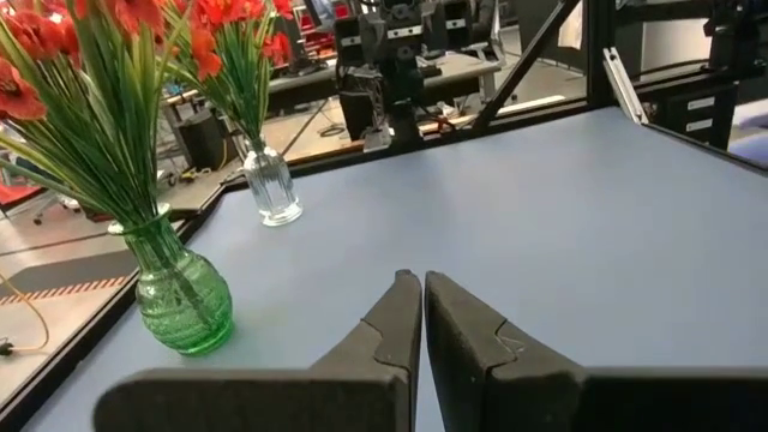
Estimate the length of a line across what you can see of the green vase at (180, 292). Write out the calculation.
Actual span ≈ 12.6 cm
Edges: (154, 220), (203, 353)
Apparent span = √((203 − 154)² + (353 − 220)²) = 142 px
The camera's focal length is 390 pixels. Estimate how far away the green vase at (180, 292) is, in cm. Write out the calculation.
Distance from the camera = focal length × actual span ÷ apparent span = 390 × 12.6 ÷ 142 = 34.6 cm
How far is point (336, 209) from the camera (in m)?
0.567
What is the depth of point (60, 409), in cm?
33.3
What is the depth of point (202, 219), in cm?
64.2
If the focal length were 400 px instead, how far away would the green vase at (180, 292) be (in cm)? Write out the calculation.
Distance from the camera = focal length × actual span ÷ apparent span = 400 × 12.6 ÷ 142 = 35.5 cm
